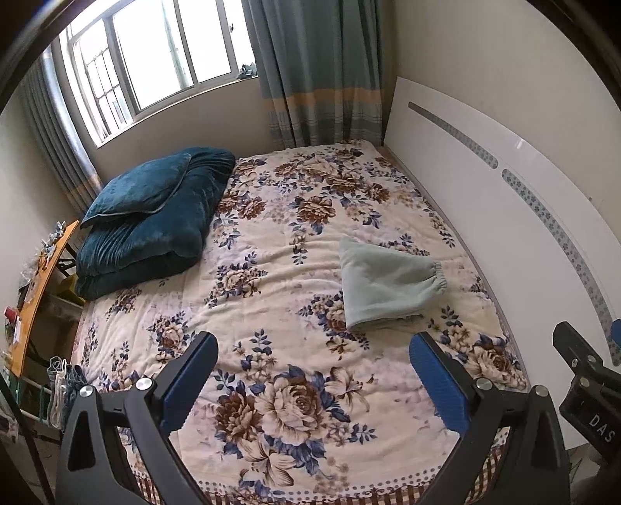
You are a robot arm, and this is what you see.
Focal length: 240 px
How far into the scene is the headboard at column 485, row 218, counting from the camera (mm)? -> 711 millimetres.
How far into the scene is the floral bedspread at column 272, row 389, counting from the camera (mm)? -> 554 millimetres.
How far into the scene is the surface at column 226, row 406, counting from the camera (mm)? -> 523 millimetres.
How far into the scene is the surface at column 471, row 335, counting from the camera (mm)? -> 565 millimetres.
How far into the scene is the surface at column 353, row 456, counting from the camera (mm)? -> 419 millimetres.
